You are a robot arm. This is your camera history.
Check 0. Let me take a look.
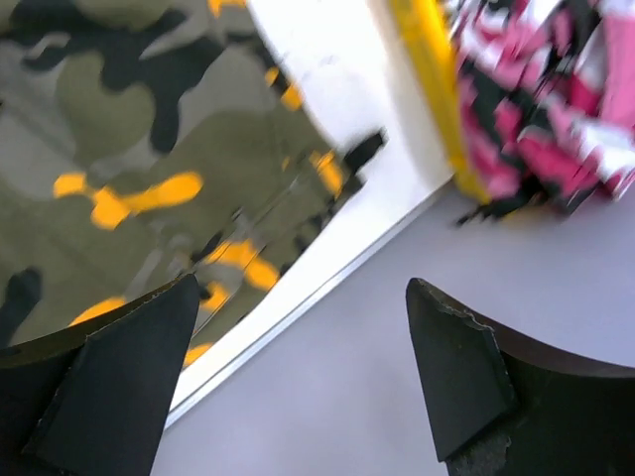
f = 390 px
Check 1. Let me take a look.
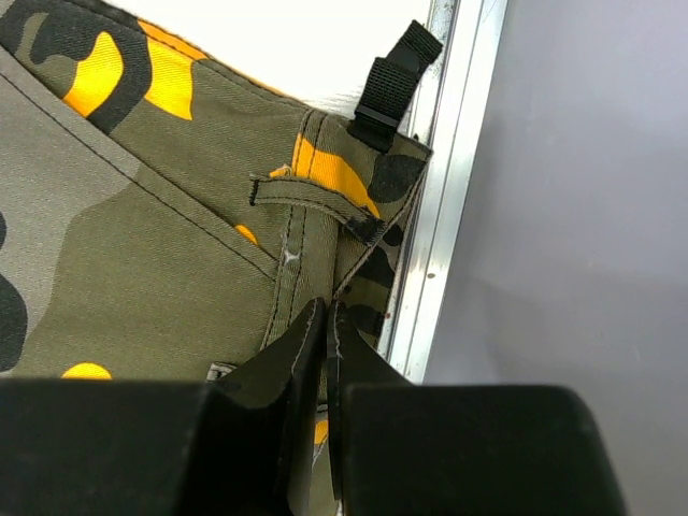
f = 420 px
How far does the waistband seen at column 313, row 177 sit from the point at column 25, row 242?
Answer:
Approx. 122 millimeters.
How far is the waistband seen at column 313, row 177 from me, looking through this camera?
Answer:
Approx. 157 millimeters.
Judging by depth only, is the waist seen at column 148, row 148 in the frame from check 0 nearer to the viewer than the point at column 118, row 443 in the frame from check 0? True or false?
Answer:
False.
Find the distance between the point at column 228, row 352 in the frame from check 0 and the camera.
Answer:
Approx. 363 millimeters.
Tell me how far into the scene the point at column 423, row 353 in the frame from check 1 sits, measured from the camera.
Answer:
Approx. 208 millimeters.
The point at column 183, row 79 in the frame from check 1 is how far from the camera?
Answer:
Approx. 160 millimeters.
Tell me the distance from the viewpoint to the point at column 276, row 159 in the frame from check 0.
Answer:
Approx. 288 millimeters.
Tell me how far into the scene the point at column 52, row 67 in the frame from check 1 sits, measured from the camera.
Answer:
Approx. 159 millimeters.
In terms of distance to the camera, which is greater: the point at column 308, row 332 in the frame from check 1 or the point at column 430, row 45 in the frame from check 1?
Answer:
The point at column 430, row 45 in the frame from check 1.
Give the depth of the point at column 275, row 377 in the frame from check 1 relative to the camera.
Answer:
Approx. 82 millimeters.
